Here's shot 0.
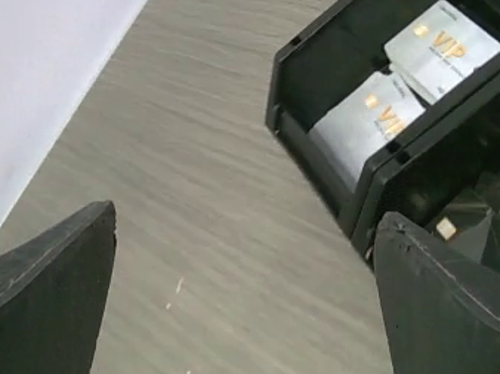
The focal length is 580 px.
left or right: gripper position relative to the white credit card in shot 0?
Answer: Left.
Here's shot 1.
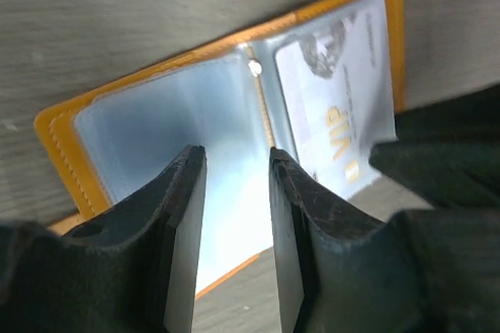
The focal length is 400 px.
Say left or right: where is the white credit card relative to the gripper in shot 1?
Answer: Right.
